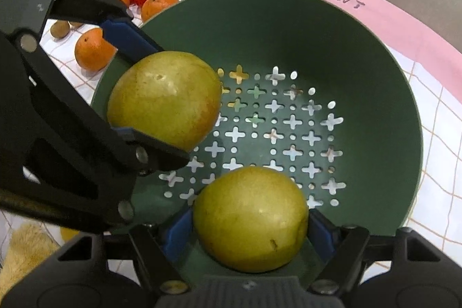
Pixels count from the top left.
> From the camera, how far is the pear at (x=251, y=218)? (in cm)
Approx. 11.4 cm
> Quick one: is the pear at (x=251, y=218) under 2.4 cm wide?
Nope
